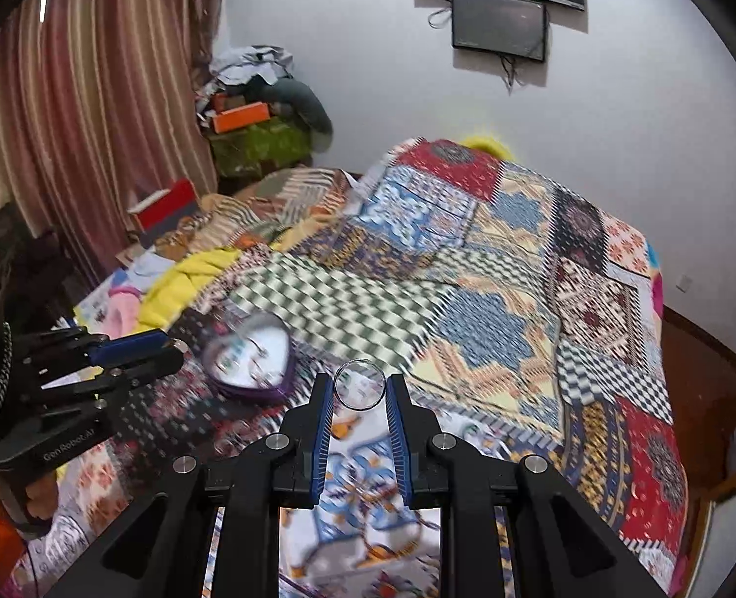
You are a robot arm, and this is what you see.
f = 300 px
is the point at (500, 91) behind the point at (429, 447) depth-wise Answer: Yes
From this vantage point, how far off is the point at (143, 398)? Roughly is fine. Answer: About 30 cm
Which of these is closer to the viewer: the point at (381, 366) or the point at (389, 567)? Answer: The point at (389, 567)
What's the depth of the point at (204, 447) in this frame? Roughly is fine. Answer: About 23 cm
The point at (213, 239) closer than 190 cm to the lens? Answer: Yes
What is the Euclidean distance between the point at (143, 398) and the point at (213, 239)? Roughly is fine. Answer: About 58 cm
